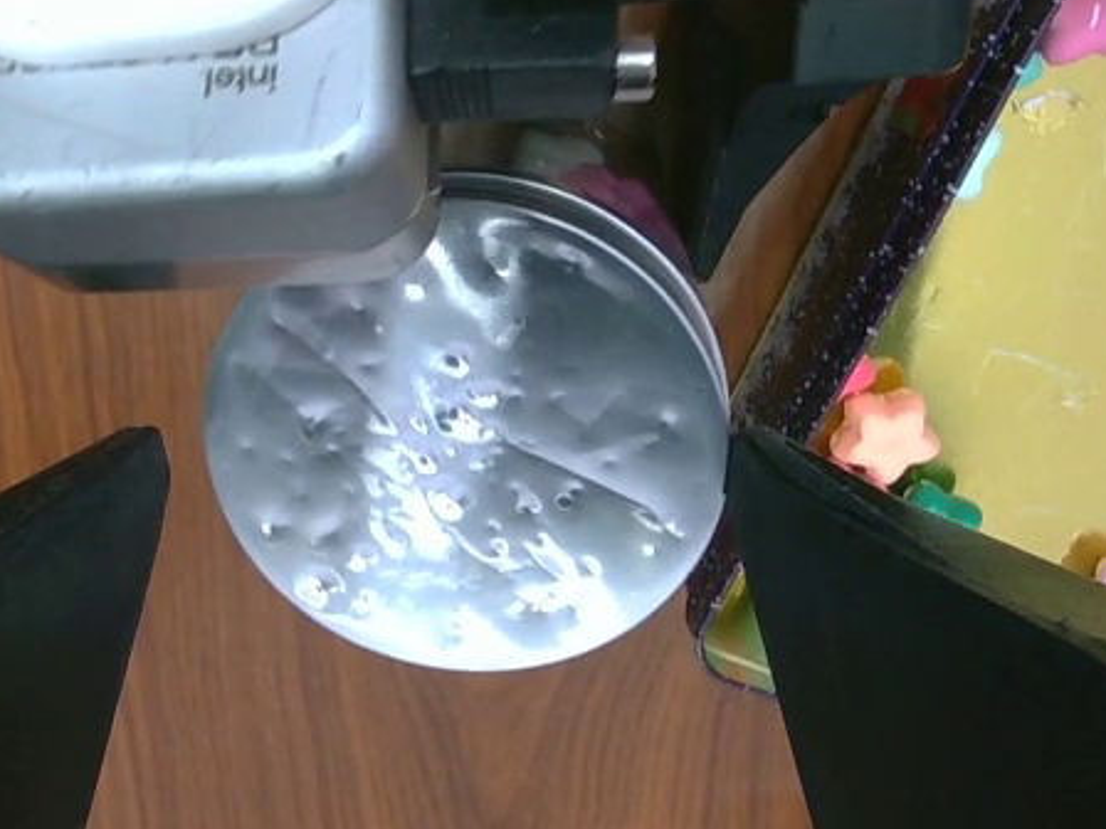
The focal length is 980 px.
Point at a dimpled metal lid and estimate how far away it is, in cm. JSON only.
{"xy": [470, 450], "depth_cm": 15.3}
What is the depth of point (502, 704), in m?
0.30
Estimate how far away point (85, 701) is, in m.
0.12
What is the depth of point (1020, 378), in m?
0.24
